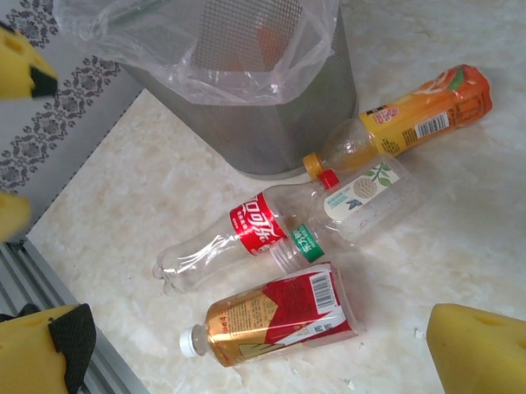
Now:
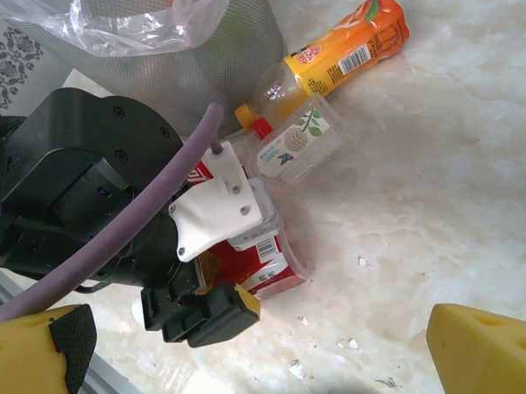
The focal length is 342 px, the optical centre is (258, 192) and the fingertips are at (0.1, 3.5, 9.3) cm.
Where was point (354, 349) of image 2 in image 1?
out of view
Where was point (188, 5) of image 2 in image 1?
[286, 69]
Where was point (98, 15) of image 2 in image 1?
[200, 67]
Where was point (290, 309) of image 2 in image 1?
[336, 370]
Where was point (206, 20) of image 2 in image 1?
[299, 81]
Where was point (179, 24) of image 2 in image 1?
[274, 84]
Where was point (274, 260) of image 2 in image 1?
[332, 313]
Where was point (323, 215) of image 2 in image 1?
[381, 277]
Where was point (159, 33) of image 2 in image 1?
[255, 89]
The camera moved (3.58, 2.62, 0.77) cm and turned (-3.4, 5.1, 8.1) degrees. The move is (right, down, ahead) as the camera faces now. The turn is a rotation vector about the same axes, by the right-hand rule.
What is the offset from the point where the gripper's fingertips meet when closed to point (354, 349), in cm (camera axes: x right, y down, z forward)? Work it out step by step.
Match in image 1: out of view, so can't triangulate
Depth ≈ 29.4 cm
Right of the camera ≈ 8.3 cm
Down from the camera ≈ 13.7 cm
From the fingertips = (right, down, depth) - fingertips = (8.3, 13.7, 29.4) - (0.1, 3.5, 9.3) = (8.2, 10.2, 20.1) cm
Between the fingers? no
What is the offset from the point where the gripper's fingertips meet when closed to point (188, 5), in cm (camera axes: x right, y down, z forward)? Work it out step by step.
Match in image 1: (286, 69)
Lens distortion: small
Without the rotation = (286, 69) rotated by (3.4, -5.1, -8.1) degrees = (236, 45)
Parallax in x = 236 - 188 = 48 px
Pixels from centre = 236 - 258 = -22 px
Depth = (focal length · move right - pixels from centre · move ahead) / parallax = (342 · 3.58 - (-22) · 0.77) / 48 = (1224.36 - (-16.94)) / 48 = 1241.3 / 48 = 25.9 cm
Right of the camera ≈ -5.4 cm
Down from the camera ≈ -14.4 cm
From the fingertips = (right, down, depth) - fingertips = (-5.4, -14.4, 25.9) - (0.1, 3.5, 9.3) = (-5.5, -17.9, 16.6) cm
Between the fingers? no
